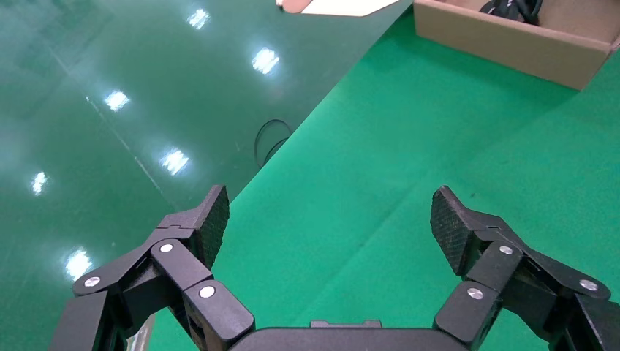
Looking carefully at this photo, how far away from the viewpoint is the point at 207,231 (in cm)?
12.8

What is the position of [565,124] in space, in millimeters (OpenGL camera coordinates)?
(231, 50, -286)

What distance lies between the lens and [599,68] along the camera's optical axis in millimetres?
263

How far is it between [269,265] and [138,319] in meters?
0.245

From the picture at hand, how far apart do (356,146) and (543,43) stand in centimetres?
19.1

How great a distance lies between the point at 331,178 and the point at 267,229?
0.300 ft

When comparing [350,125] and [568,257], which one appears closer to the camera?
[568,257]

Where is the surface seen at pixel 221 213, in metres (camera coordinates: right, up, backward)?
(-0.042, -0.016, -0.148)

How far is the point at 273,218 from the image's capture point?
0.357 m

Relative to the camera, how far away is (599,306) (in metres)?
0.083

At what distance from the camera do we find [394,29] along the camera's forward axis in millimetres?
383

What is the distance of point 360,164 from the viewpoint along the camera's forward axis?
34.3 cm

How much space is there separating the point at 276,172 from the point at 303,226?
0.246 feet

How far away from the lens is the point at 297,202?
0.354 m

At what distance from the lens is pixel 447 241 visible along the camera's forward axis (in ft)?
0.455

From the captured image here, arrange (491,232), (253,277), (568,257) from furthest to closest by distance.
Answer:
(253,277)
(568,257)
(491,232)

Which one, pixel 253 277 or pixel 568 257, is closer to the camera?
pixel 568 257

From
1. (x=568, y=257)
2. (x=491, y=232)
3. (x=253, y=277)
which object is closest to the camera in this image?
(x=491, y=232)

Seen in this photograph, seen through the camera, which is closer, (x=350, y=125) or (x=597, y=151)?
(x=597, y=151)

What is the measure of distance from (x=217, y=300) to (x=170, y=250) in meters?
0.031

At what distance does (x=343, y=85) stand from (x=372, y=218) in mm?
167

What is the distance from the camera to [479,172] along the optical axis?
11.74 inches

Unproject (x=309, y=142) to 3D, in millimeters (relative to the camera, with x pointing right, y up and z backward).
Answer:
(-1, 44, -374)
